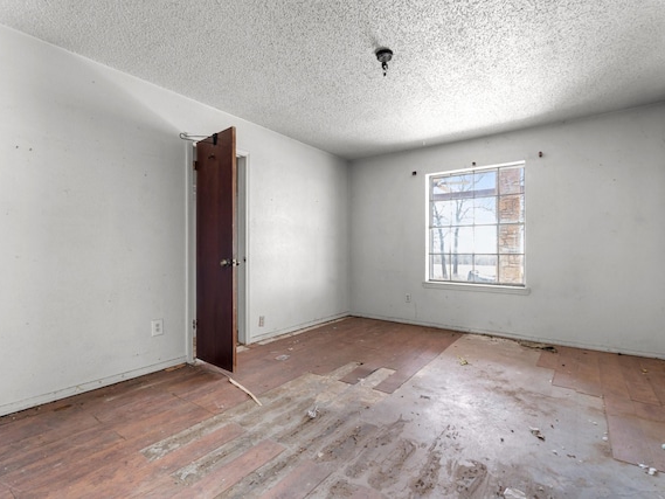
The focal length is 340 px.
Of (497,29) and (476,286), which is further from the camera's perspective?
(476,286)

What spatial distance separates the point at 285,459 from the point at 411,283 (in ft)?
11.5

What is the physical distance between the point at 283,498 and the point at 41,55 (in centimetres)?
319

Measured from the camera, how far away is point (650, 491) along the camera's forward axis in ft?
4.89

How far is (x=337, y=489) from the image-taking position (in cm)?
153

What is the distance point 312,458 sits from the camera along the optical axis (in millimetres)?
1752

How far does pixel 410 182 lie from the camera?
491 centimetres

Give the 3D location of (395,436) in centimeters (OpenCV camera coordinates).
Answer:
(37, 110, 196)

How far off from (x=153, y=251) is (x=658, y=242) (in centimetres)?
485

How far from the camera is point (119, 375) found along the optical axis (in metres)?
2.73

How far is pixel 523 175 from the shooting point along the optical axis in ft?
13.5

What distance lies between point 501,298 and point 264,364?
9.68ft

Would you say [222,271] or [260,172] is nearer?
[222,271]

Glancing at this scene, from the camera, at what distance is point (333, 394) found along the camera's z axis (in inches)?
99.3

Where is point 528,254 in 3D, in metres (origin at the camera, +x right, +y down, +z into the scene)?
(2.35, 0.06, 3.98)

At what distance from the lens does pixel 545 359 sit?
10.8ft

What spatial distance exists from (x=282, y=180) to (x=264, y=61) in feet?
5.94

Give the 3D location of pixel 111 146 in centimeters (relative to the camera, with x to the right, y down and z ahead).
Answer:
(-178, -83, 273)

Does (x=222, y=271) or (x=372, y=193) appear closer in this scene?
(x=222, y=271)

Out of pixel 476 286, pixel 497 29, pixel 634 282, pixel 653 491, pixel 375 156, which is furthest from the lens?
pixel 375 156

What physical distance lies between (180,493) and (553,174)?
4.43 metres

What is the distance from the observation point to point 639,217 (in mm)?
3387

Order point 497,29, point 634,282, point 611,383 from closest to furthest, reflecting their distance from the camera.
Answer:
point 497,29 < point 611,383 < point 634,282
